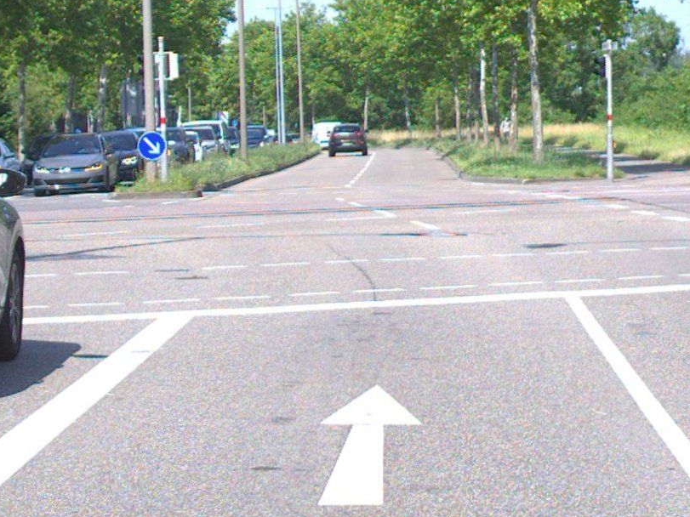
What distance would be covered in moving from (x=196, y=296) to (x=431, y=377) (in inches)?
286

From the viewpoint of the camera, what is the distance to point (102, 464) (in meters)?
12.8

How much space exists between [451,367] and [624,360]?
1.25 m

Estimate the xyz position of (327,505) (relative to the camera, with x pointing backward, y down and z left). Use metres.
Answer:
(-11.59, 0.97, 0.07)

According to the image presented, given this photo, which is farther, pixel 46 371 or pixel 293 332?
pixel 293 332

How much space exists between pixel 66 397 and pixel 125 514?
4.35 m

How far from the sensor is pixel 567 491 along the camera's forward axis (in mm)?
11955

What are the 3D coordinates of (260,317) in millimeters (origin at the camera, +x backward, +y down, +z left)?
(-22009, 438, 634)

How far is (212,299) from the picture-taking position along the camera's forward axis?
23.9 metres

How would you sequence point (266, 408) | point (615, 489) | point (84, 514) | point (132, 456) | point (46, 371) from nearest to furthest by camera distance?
1. point (84, 514)
2. point (615, 489)
3. point (132, 456)
4. point (266, 408)
5. point (46, 371)

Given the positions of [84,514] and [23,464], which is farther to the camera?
[23,464]

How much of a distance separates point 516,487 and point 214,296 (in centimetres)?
1212

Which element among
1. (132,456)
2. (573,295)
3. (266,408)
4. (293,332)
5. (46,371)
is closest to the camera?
(132,456)

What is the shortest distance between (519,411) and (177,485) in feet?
11.3

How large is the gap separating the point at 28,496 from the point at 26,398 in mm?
3955

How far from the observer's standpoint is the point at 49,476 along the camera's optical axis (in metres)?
12.4

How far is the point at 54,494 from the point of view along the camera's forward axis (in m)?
11.8

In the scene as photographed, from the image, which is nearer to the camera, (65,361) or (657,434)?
(657,434)

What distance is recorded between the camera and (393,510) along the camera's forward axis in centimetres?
1136

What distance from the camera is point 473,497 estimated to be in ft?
38.5

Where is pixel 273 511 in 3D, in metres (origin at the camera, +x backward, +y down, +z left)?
(-11.34, 0.97, 0.28)

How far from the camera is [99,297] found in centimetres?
2410

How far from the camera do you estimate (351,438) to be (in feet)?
45.8
